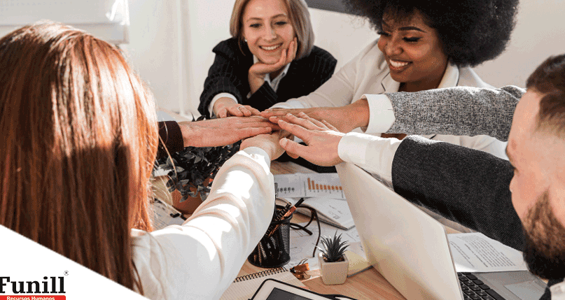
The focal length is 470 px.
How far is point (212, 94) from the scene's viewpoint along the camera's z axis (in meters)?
2.08

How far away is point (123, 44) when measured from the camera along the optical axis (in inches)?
133

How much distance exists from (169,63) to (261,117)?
2.81m

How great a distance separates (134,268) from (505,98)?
105 cm

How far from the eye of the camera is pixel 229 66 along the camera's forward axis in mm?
2243

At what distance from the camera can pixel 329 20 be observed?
7.90 feet

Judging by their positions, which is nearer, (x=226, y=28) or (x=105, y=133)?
(x=105, y=133)

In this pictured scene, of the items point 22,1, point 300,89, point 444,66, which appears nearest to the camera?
point 444,66

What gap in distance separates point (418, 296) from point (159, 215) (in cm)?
73

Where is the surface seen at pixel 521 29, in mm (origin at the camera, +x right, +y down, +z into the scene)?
(835, -424, 1663)

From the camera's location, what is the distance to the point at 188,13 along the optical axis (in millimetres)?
3798

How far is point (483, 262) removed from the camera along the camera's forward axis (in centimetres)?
100

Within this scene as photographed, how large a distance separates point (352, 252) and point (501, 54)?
3.53 ft

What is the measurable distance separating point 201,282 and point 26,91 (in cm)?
34

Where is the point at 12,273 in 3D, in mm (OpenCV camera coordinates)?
(-317, 144, 551)

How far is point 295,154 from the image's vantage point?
1.25m

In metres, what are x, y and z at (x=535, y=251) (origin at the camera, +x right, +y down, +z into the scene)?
(0.35, 0.14, 0.65)

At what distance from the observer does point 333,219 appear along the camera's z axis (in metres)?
1.22

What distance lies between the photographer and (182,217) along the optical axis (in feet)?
4.19

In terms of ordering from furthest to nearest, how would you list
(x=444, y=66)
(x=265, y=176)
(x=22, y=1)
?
1. (x=22, y=1)
2. (x=444, y=66)
3. (x=265, y=176)

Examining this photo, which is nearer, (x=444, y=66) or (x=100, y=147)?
(x=100, y=147)

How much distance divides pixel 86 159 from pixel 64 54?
0.13 m

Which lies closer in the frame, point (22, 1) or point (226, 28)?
point (22, 1)
